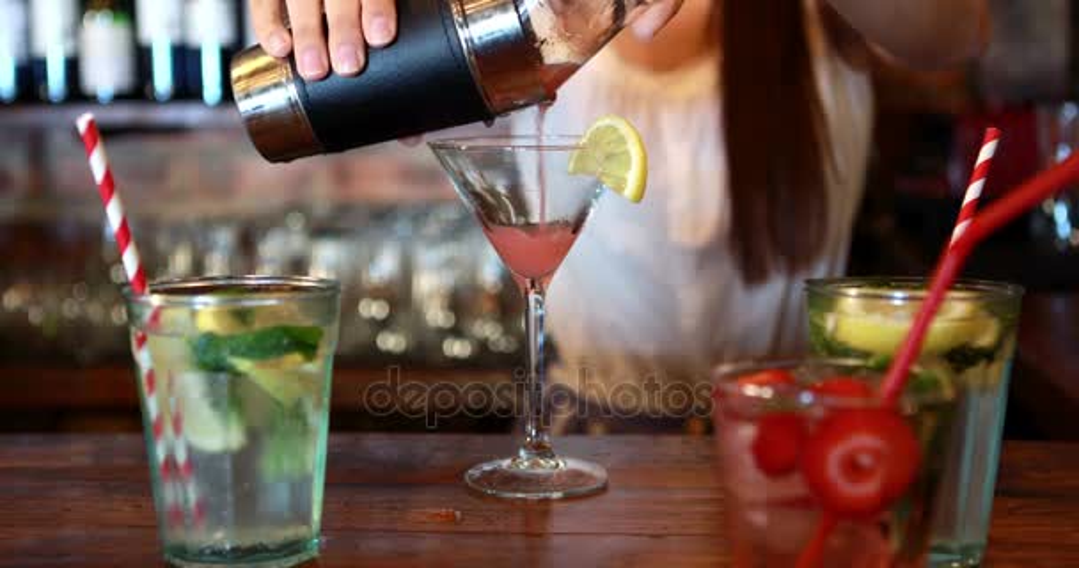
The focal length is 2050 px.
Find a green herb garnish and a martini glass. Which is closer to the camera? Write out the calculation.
Green herb garnish: pixel (254, 347), depth ≈ 84.2 cm
Martini glass: pixel (533, 258), depth ≈ 107.4 cm
Comparison: 84.2 < 107.4
Closer: green herb garnish
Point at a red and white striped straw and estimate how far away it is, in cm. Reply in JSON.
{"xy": [144, 362], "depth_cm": 85.6}
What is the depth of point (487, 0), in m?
0.98
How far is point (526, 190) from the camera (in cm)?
105.9
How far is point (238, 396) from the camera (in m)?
0.84
